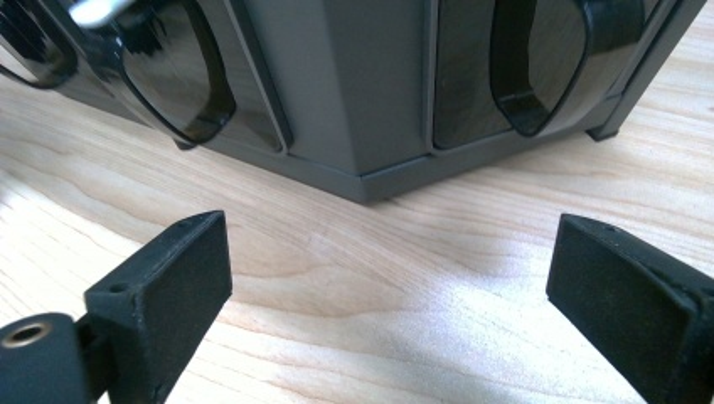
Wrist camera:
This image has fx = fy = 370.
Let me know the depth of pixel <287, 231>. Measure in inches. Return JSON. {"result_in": 7}
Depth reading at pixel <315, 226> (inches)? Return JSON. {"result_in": 7}
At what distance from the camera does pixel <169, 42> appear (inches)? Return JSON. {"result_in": 5}
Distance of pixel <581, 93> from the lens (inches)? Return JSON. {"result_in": 4}
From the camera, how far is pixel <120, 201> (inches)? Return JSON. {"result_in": 8}
